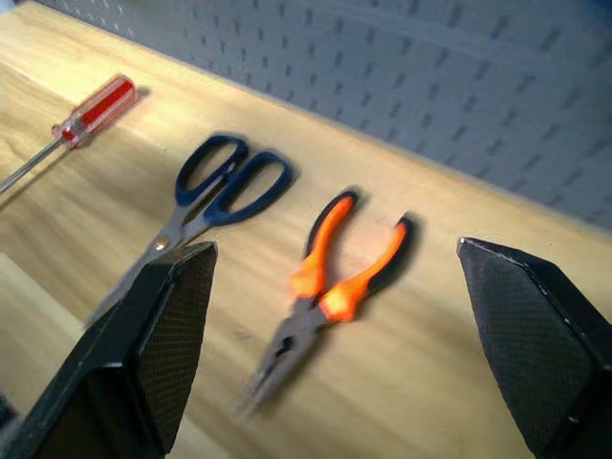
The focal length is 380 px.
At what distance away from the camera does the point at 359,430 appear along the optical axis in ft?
0.641

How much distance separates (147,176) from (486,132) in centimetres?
25.5

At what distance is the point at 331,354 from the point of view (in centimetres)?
21.8

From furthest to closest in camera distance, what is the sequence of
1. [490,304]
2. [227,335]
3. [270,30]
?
[270,30]
[227,335]
[490,304]

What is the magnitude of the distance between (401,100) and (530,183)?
104mm

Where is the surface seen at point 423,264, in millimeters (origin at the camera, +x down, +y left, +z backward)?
(23, -80, -244)

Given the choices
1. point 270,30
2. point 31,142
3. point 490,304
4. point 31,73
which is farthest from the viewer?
point 31,73

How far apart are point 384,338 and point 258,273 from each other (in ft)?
0.295

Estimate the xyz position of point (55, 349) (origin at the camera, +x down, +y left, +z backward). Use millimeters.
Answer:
(75, 151, -230)

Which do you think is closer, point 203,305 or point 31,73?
point 203,305

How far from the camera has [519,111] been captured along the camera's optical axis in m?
0.219

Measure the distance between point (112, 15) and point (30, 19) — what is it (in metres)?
0.147

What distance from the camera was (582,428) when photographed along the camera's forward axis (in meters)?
0.061

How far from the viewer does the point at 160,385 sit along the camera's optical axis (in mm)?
66

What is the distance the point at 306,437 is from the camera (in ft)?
0.642

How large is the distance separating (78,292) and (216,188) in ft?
0.394

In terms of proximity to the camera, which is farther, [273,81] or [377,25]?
[273,81]

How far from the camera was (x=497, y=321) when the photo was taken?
0.274 feet

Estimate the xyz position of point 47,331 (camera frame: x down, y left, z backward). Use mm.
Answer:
(66, 161, -237)

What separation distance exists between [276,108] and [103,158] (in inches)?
6.18

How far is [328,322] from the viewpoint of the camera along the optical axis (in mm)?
224

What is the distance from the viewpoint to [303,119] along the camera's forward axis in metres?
0.329

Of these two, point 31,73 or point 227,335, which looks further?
point 31,73
